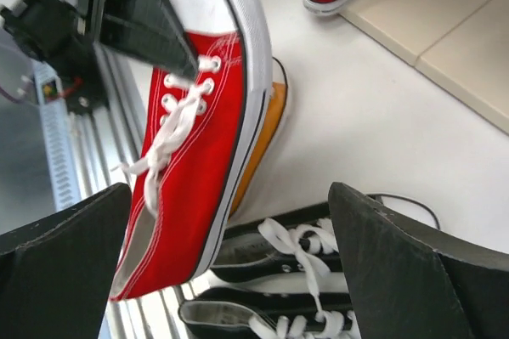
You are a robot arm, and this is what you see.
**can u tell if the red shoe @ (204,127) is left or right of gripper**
left

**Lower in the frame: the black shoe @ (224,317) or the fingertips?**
the black shoe @ (224,317)

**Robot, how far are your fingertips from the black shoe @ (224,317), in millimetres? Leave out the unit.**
227

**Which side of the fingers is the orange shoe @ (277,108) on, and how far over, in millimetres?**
right 57

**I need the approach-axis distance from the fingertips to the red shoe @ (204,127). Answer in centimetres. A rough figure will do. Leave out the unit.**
8

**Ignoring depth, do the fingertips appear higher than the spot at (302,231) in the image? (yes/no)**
yes

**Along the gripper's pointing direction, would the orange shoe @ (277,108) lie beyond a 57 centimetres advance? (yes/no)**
no

